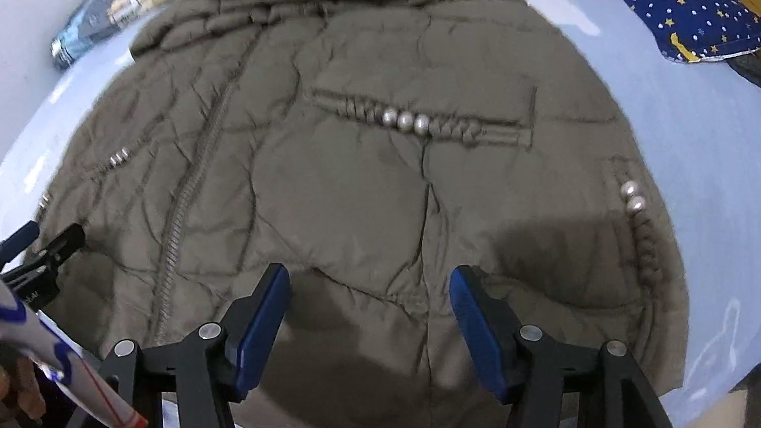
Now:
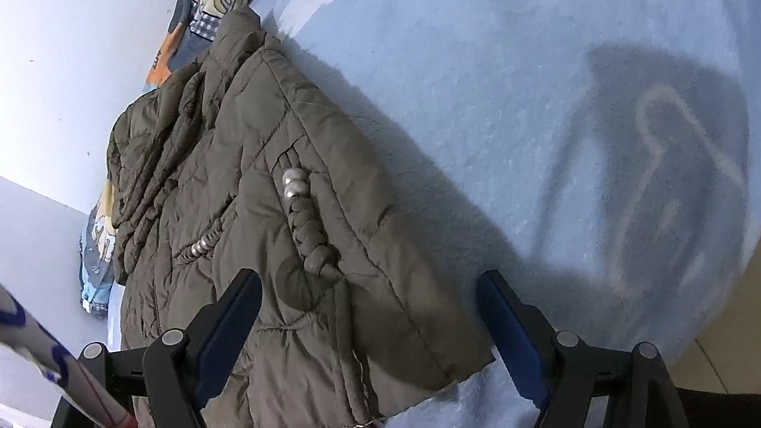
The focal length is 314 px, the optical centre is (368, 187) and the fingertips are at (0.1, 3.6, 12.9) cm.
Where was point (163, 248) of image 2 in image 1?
[278, 65]
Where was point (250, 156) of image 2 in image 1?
[557, 112]
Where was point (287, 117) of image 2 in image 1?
[616, 125]
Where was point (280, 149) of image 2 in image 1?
[613, 149]
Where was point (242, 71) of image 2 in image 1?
[511, 9]
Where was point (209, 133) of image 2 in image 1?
[419, 13]
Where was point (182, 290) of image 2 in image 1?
[325, 146]
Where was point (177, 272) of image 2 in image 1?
[315, 114]
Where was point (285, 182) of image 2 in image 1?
[631, 191]
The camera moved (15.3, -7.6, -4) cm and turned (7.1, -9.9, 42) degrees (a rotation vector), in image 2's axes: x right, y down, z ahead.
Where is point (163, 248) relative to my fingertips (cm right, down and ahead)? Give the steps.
Match in image 1: (278, 65)
Lens distortion: too large to triangulate
Estimated depth: about 27.5 cm
Right of the camera: about -21.6 cm
Down from the camera: about 6.5 cm
Offset = (right, down, depth) - fingertips = (-21.6, 6.5, 27.5) - (0.1, 3.6, 12.9) = (-21.7, 2.9, 14.6) cm
Between the fingers? no
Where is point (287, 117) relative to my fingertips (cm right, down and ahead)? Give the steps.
Match in image 1: (616, 125)
Lens distortion: too large to triangulate
Estimated depth: about 16.6 cm
Right of the camera: about -4.5 cm
Down from the camera: about -3.8 cm
Offset = (right, down, depth) - fingertips = (-4.5, -3.8, 16.6) - (0.1, 3.6, 12.9) = (-4.6, -7.4, 3.7) cm
Between the fingers? no
